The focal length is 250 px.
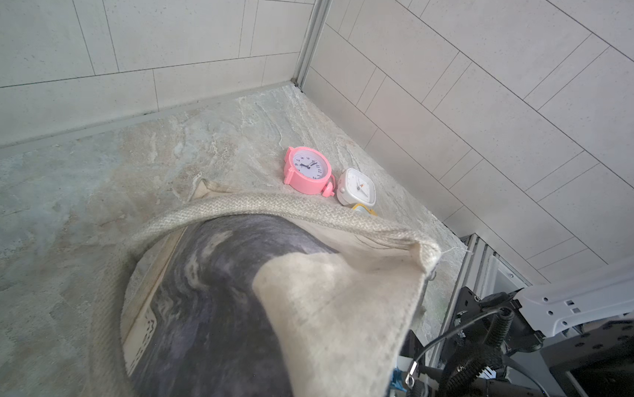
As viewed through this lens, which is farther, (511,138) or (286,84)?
(286,84)

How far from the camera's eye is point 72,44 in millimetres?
387

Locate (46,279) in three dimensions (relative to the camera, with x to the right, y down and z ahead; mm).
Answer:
(-334, 94, 307)

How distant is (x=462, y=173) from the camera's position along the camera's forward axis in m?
0.663

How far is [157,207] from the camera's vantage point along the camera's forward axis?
1.350 ft

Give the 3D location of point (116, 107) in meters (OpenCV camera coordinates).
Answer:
(-0.381, -0.161, 0.487)

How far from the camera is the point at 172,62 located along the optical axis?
51.4cm

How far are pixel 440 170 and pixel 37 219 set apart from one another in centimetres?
81.2

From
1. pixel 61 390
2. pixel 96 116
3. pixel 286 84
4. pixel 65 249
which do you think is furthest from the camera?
pixel 286 84

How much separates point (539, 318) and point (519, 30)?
510 mm

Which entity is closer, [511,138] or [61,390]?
[61,390]

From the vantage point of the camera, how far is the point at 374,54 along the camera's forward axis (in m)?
0.680

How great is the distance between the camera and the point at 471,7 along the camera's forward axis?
0.537m

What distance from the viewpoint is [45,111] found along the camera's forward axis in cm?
41.2

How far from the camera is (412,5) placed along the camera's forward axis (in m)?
0.594

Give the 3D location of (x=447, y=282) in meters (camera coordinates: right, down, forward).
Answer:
(0.307, 0.186, 0.569)

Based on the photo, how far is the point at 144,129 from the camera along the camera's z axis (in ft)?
1.600

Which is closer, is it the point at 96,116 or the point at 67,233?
the point at 67,233

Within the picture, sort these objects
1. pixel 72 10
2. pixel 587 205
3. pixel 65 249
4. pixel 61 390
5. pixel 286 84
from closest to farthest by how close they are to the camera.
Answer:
pixel 61 390, pixel 65 249, pixel 72 10, pixel 587 205, pixel 286 84

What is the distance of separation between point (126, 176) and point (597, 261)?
1.003m

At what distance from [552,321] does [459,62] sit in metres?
0.517

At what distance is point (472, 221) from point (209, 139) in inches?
27.98

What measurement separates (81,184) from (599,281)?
0.758 metres
